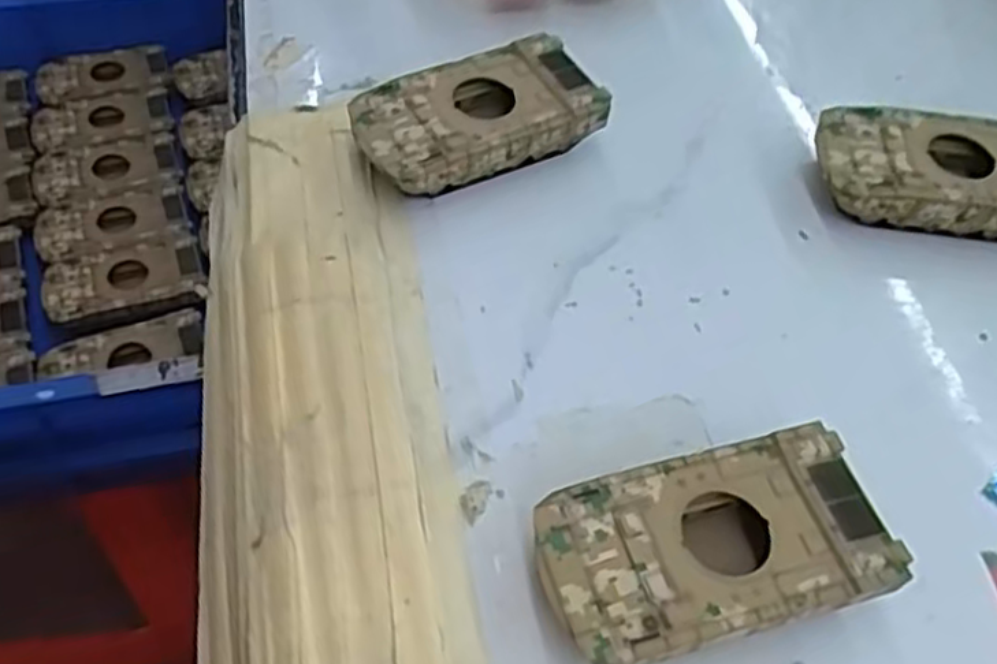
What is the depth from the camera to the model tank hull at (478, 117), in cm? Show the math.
Opposite edges: (362, 155), (591, 78)
Actual span across the view ≈ 9.7 cm
Apparent span = √((591 - 362)² + (155 - 78)²) = 242 px
Focal length ≈ 930 px
Distance from the camera = focal length × actual span / apparent span = 930 × 9.7 / 242 = 37.3 cm
